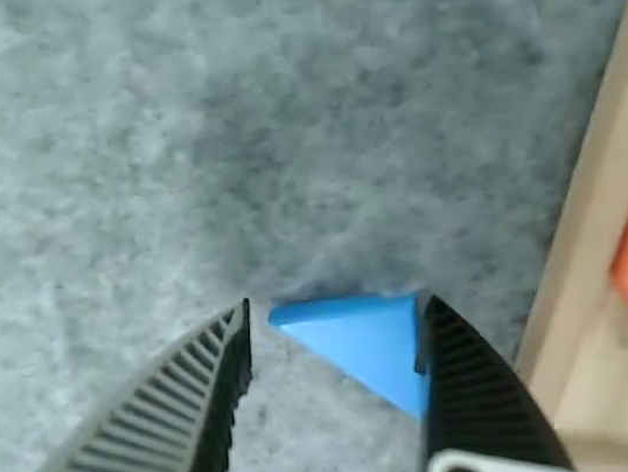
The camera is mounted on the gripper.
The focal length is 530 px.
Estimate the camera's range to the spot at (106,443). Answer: 3.2 in
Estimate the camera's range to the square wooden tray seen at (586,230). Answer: 4.5 in
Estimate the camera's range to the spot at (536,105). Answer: 4.5 in
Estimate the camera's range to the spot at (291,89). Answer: 4.4 in
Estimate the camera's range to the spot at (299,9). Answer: 4.2 in
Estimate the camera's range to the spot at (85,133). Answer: 4.4 in
